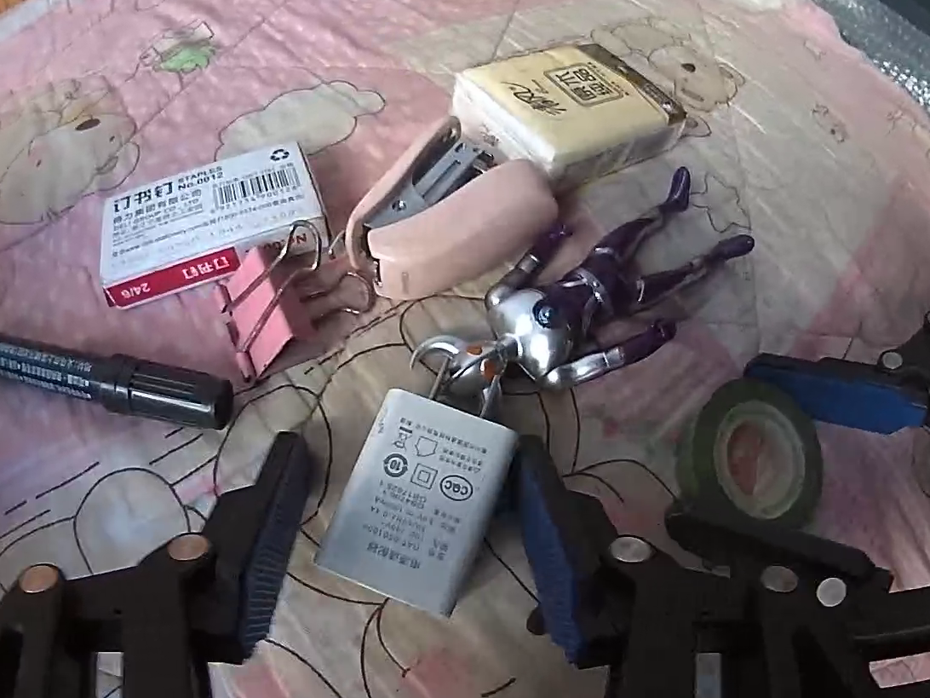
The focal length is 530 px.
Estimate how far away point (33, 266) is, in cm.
15.2
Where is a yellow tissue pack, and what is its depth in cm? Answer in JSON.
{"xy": [571, 113], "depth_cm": 15.9}
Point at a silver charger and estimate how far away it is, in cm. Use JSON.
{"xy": [421, 505], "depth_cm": 10.2}
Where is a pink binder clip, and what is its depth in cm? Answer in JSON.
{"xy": [266, 302], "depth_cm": 13.2}
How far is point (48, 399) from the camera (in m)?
0.13
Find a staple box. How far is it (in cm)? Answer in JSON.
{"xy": [211, 224], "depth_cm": 14.2}
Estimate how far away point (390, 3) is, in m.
0.25
